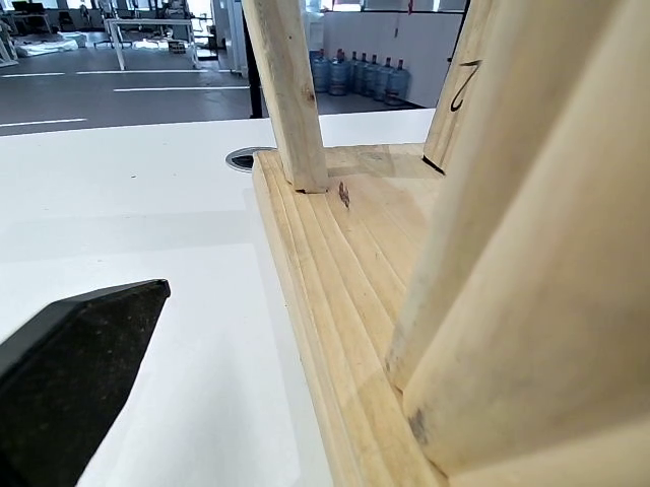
How far are the seat board @ column 351, row 265 and the point at column 175, row 426 from each other?
(a) 3.7 in (b) 1.8 in
Answer:
a
i need the depth for the seat board @ column 351, row 265
(a) 2.6 in (b) 8.0 in (c) 3.8 in (d) 5.5 in
Answer:
d
What depth would a depth sensor at the camera report for the point at column 226, row 416?
(a) 2.8 in (b) 1.7 in (c) 4.6 in
Answer:
c
Compute the depth difference, the point at column 175, row 426 minus the point at column 22, row 360.
(a) 2.6 in (b) 1.6 in (c) 1.0 in (d) 4.3 in
Answer:
a
What distance is the point at column 287, row 328 from the camera at?
(a) 2.5 in (b) 1.7 in (c) 5.8 in (d) 3.8 in
Answer:
c
What depth would a depth sensor at the camera report for the point at column 92, row 435?
(a) 10.0 in (b) 5.0 in (c) 2.5 in (d) 20.0 in
Answer:
c
